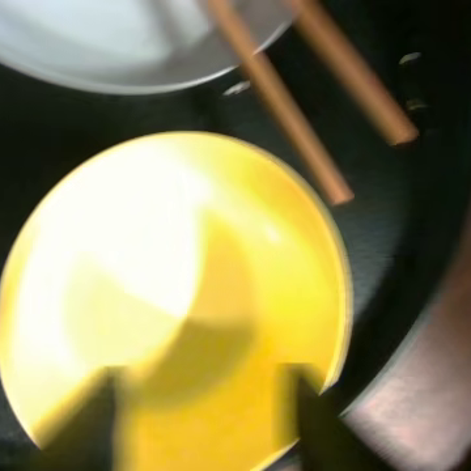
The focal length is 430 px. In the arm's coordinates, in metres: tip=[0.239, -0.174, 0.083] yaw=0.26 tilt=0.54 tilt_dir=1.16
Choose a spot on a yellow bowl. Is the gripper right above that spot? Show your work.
Yellow bowl: at (177, 280)
Where the gripper would land: (134, 309)
Error right in the image ~ 0.018 m
Error up in the image ~ 0.012 m
Image right, in the arm's axes = (cos(yaw), sin(yaw)) = (cos(0.26), sin(0.26)) = (0.966, 0.257)
Image up, in the arm's axes = (-sin(yaw), cos(yaw)) = (-0.257, 0.966)
Move = error right * image right + error up * image up = 0.018 * (0.966, 0.257) + 0.012 * (-0.257, 0.966) = (0.014, 0.016) m
Goal = tip + move = (0.239, -0.174) + (0.014, 0.016) = (0.253, -0.158) m
Distance to move = sqrt(0.014**2 + 0.016**2) = 0.021 m
Lined up (within 0.02 m)? 0.021 >= 0.02, so no
